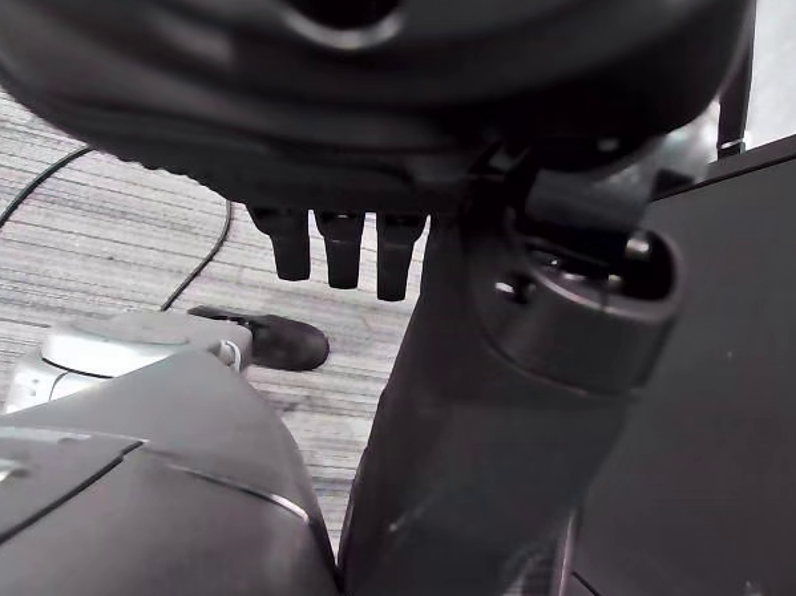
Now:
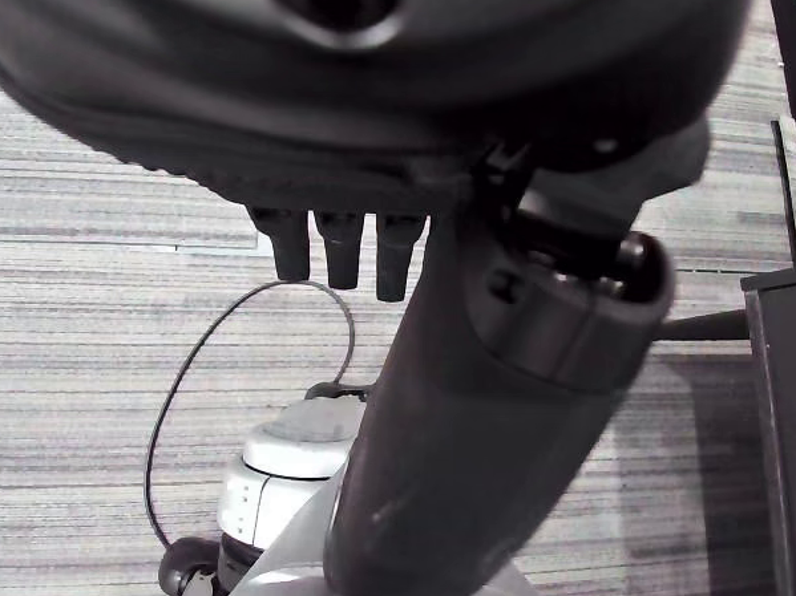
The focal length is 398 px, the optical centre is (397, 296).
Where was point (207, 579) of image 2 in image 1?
hidden
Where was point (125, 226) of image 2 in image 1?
hidden
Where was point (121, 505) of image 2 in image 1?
hidden
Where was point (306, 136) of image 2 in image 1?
on the gripper
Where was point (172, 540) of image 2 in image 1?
hidden
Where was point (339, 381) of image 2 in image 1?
moved
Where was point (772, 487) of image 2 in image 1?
out of view
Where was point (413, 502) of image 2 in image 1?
on the gripper
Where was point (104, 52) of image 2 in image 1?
on the gripper
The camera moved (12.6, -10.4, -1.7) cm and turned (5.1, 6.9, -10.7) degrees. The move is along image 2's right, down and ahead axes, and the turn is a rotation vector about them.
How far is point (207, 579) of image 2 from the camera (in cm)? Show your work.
In image 1: hidden, so can't triangulate
Depth ~ 60.1 cm
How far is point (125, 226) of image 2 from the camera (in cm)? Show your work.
In image 1: hidden, so can't triangulate
Depth ~ 73.1 cm
